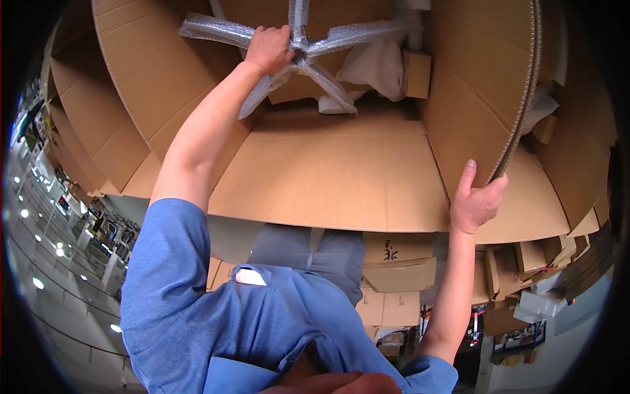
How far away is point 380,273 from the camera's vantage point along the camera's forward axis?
54.52 inches

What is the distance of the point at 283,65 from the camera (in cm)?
35.4

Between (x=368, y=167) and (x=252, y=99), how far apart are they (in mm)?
387

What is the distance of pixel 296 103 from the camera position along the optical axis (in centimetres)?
83.3

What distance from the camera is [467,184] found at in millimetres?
266

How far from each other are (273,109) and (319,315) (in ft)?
2.732

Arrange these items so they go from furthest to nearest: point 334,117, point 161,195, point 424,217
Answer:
point 334,117 > point 424,217 > point 161,195

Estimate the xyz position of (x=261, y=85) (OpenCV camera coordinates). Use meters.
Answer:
(-0.145, -0.289, 0.477)

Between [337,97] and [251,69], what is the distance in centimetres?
28.6

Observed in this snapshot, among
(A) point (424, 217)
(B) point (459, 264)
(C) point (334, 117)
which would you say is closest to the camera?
(B) point (459, 264)

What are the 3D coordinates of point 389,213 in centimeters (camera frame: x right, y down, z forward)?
(16.5, 4.6, 42.8)

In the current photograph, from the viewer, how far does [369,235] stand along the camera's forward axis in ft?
5.296

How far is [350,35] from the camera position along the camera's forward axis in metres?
0.346

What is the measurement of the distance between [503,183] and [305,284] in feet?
1.255

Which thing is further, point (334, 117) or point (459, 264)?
point (334, 117)

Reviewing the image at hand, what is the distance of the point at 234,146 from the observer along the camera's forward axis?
660mm

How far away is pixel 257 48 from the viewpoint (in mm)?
319

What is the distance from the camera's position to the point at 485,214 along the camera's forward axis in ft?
0.805

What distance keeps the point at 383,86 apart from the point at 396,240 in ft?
4.162

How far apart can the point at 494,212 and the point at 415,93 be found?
0.415 meters

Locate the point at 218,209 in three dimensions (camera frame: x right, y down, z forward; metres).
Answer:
(-0.263, 0.044, 0.504)

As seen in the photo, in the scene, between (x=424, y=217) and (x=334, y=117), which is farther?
(x=334, y=117)
